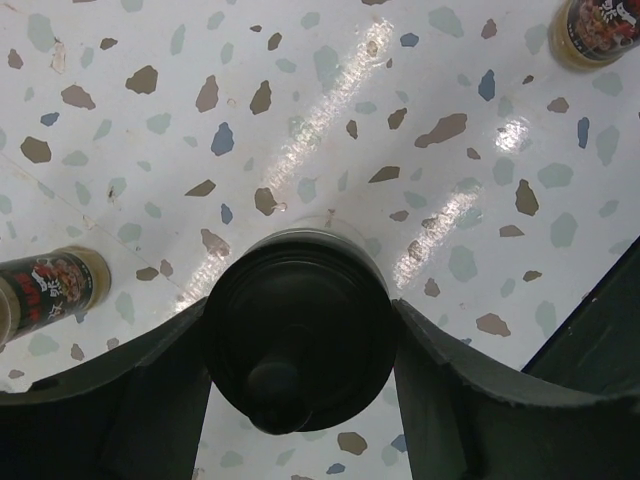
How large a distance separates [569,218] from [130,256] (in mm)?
255

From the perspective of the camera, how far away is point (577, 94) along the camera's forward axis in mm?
209

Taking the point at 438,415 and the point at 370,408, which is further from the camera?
the point at 370,408

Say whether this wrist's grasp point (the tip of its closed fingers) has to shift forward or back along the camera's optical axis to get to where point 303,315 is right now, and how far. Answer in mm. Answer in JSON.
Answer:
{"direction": "back", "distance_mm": 36}

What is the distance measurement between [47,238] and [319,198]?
0.167m

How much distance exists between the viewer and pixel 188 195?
0.227 meters

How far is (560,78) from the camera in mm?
208

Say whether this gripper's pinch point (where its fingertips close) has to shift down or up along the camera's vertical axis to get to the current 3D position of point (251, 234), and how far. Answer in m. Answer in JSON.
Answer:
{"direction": "up", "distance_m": 0.029}

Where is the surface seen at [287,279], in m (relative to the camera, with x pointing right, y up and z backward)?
(-0.011, -0.010, -0.113)

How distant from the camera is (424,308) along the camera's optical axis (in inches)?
8.92

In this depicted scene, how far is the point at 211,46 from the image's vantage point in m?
0.216

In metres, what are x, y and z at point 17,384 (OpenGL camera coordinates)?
(-0.198, -0.090, -0.247)

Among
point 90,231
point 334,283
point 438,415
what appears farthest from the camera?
point 90,231

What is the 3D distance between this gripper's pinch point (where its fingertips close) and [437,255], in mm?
105

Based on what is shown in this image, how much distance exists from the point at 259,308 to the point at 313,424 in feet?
0.132

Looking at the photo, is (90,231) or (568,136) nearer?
(568,136)

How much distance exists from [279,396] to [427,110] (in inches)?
7.15

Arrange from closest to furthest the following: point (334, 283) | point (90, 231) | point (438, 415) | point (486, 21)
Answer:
point (438, 415)
point (334, 283)
point (486, 21)
point (90, 231)

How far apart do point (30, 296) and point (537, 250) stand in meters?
0.259

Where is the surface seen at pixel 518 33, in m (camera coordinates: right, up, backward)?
(0.103, 0.112, -0.207)

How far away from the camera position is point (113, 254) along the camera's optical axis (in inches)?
9.18

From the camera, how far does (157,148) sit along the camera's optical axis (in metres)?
0.224

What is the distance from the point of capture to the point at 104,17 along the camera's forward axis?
0.714 feet

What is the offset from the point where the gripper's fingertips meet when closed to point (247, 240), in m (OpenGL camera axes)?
(-0.038, 0.026, -0.079)

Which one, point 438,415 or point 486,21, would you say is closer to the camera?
point 438,415

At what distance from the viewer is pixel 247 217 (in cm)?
22.6

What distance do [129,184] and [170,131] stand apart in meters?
0.040
